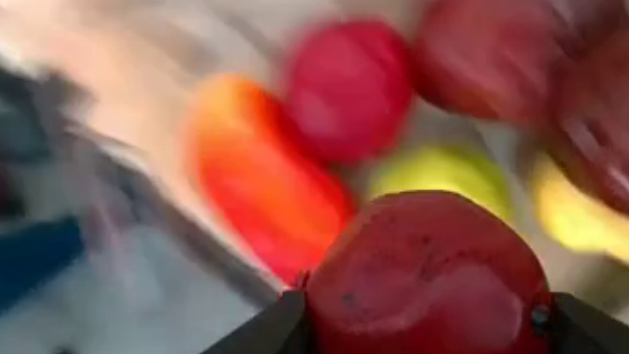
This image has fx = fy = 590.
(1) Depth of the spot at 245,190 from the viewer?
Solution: 27.2 cm
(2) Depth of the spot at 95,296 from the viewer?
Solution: 133.6 cm
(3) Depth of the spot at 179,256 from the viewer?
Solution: 35.1 cm
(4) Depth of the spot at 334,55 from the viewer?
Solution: 24.9 cm
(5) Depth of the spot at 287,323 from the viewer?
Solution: 8.8 cm
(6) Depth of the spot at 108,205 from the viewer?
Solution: 34.8 cm
